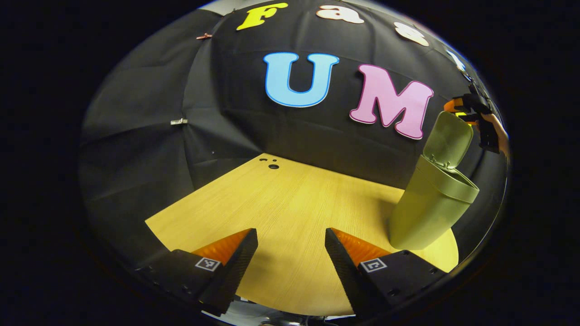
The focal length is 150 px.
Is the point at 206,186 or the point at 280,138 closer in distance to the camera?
the point at 206,186

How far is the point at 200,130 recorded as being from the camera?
648 mm

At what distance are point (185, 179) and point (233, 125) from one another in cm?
44.0

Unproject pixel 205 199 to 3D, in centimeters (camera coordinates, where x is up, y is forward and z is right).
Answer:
(-12.7, 42.9, -29.4)

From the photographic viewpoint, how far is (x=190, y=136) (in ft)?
2.041

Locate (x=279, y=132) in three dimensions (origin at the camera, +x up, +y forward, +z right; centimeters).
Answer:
(19.8, 69.6, -5.5)

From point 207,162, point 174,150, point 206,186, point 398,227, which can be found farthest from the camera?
point 207,162

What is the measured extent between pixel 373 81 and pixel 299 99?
33.6 cm

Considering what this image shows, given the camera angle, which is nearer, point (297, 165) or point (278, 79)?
point (278, 79)

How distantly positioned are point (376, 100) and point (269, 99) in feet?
1.558

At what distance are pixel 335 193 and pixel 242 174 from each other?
1.379 feet

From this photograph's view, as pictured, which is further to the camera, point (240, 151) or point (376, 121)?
point (240, 151)

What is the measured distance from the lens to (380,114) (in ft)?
1.572

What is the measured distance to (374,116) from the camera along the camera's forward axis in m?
0.496

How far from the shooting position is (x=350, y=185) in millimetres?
652

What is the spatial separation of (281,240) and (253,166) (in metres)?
0.472

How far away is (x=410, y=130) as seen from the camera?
0.446m

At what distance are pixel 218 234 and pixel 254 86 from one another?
69.7 cm

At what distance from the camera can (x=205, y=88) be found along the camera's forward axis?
575 mm

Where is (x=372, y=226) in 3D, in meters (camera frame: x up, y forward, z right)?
(-0.231, 0.408, 0.284)

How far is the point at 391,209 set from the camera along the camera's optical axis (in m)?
0.487

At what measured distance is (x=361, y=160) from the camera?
631 millimetres

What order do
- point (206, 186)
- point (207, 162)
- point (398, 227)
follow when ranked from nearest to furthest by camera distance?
point (398, 227)
point (206, 186)
point (207, 162)
